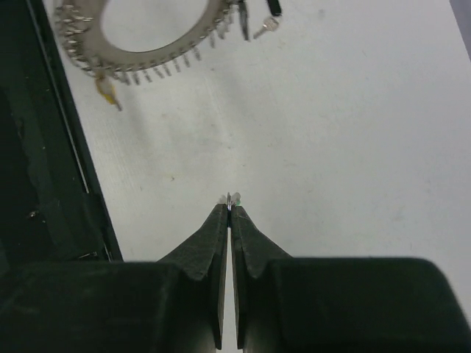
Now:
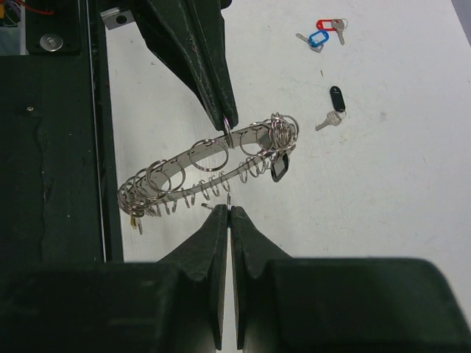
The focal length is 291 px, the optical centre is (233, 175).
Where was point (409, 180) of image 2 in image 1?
[349, 75]
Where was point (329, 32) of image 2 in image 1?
out of view
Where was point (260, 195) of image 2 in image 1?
[206, 107]
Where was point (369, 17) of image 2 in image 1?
out of view
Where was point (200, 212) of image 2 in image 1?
[155, 129]
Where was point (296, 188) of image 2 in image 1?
[239, 97]
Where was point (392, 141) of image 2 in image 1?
[332, 39]
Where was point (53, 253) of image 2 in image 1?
[39, 178]
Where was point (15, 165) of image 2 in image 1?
out of view
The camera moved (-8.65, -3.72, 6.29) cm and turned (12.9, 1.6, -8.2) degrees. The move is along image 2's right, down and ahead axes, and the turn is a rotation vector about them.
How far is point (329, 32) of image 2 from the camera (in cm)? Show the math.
Same point in image 1: out of view, so can't triangulate
Estimated depth ~ 52.5 cm
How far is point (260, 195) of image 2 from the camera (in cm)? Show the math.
Same point in image 1: (206, 107)
Lens distortion: small
With the camera's turn undone = (206, 107) rotated by (-12.9, -1.6, 8.2) degrees = (204, 170)
Disparity in x = 204 - 260 = -56 px
Pixels from centre = 204 - 233 = -29 px
Depth = (focal length * move right - pixels from centre * move ahead) / disparity = (291 * (-8.65) - (-29) * 6.29) / (-56) = (-2517.15 - (-182.41)) / (-56) = -2334.74 / (-56) = 41.7 cm
